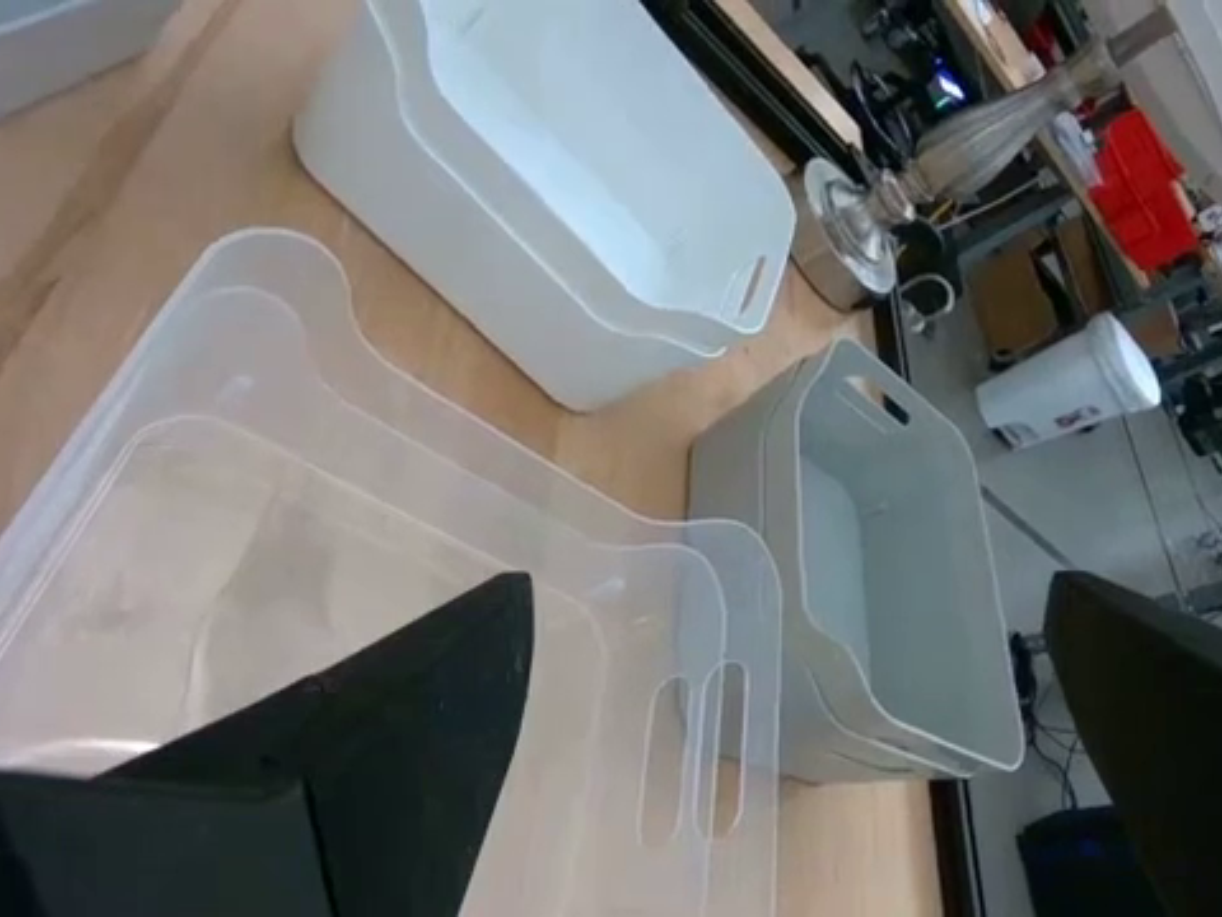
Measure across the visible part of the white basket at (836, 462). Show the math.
True size ≈ 19.4 cm
Edges: (809, 361), (887, 779)
Size in the image = √((887 − 809)² + (779 − 361)²) = 425 px
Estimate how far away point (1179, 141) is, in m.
0.570
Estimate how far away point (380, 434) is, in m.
0.252
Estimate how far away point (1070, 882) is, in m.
1.998
